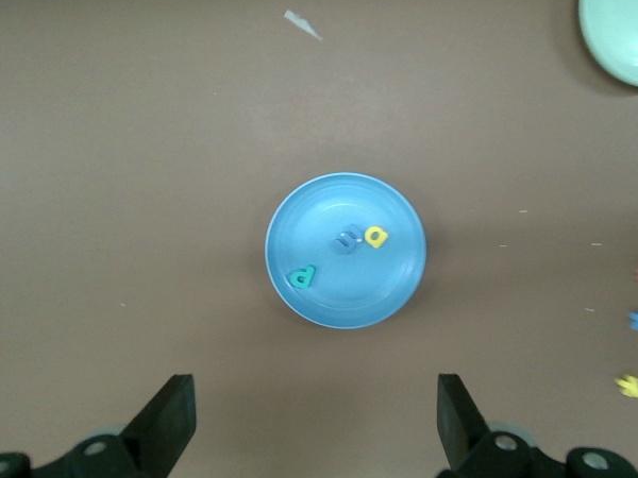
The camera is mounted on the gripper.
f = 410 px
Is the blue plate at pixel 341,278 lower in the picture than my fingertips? no
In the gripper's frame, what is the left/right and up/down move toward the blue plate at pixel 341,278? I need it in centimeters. 0.7 right, 3.6 down
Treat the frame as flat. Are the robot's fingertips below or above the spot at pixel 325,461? above
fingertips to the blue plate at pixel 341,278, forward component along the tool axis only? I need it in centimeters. 36.7
